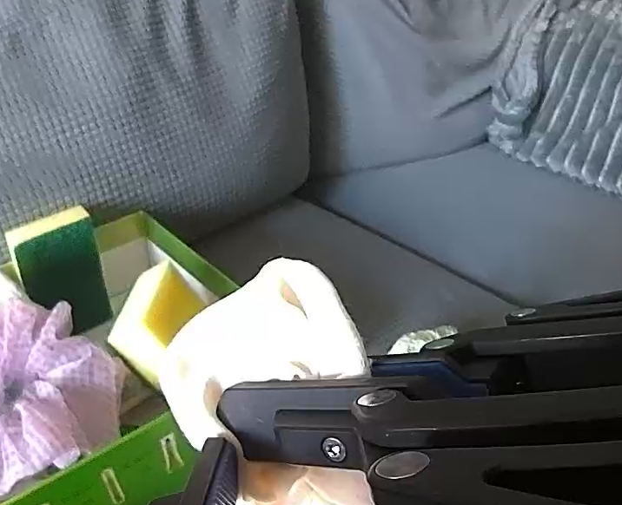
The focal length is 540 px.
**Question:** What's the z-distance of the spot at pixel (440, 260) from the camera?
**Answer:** 537 millimetres

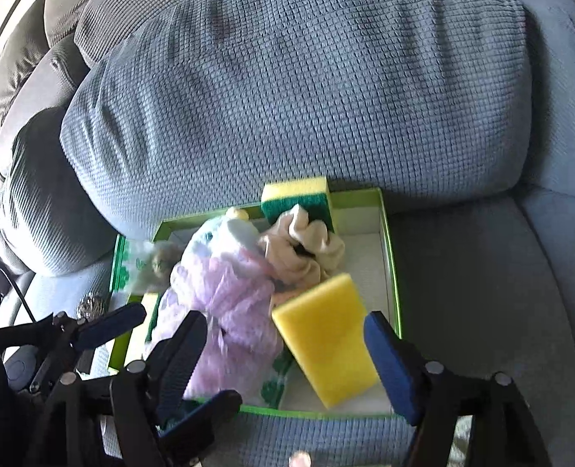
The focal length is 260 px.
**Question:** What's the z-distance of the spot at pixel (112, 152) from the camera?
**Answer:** 256 millimetres

